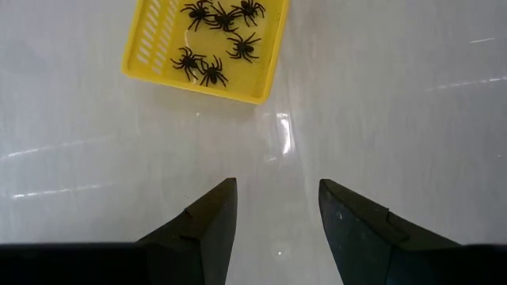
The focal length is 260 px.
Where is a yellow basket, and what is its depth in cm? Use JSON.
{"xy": [159, 36], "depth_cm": 22.3}
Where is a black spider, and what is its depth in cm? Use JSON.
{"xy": [243, 48], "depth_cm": 24.7}
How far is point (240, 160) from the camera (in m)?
0.246
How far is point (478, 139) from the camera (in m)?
0.258
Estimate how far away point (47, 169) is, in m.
0.238
